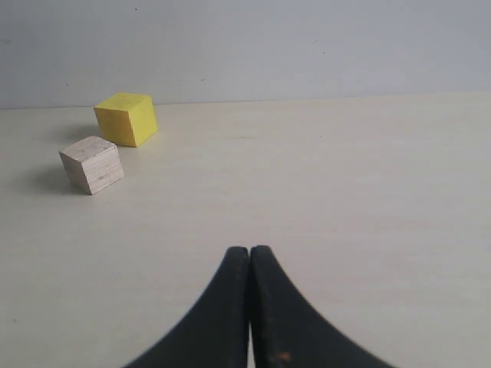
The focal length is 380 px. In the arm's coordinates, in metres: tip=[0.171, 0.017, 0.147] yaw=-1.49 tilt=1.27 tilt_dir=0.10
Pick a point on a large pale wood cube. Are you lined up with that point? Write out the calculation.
Large pale wood cube: pixel (90, 161)
Where the gripper would land if it went straight down: below the image
Gap right in the image ≈ -0.190 m
Gap up in the image ≈ 0.294 m
Image right, in the arm's axes = (cos(yaw), sin(yaw)) = (cos(-1.49), sin(-1.49)) = (0.081, -0.997)
Image up, in the arm's axes = (-sin(yaw), cos(yaw)) = (0.997, 0.081)
Move = gap right · image right + gap up · image up = -0.190 · (0.081, -0.997) + 0.294 · (0.997, 0.081) = (0.278, 0.213) m
Target = tip + move = (0.171, 0.017) + (0.278, 0.213) = (0.449, 0.230) m
Distance to move = √(0.278² + 0.213²) = 0.350 m
Lined up (within 0.02 m)? 0.350 ≥ 0.02, so no
